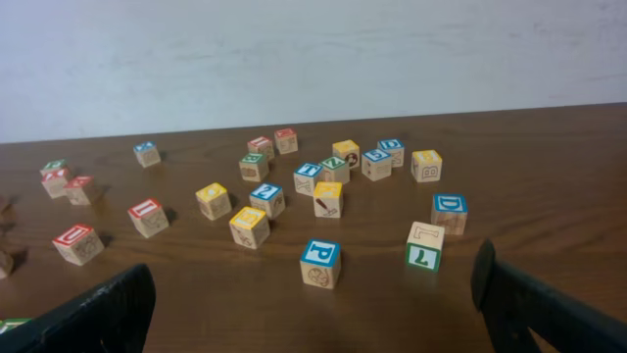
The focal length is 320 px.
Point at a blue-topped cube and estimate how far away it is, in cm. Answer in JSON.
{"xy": [320, 264], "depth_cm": 27.8}
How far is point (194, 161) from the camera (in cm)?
53.2
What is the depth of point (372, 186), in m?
0.421
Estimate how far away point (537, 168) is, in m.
0.426
